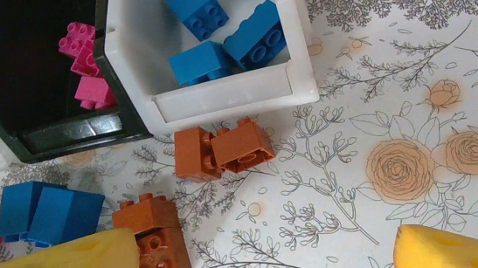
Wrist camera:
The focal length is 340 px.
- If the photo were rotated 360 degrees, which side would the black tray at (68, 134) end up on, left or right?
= left
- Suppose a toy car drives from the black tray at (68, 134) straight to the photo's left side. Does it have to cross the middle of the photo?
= no
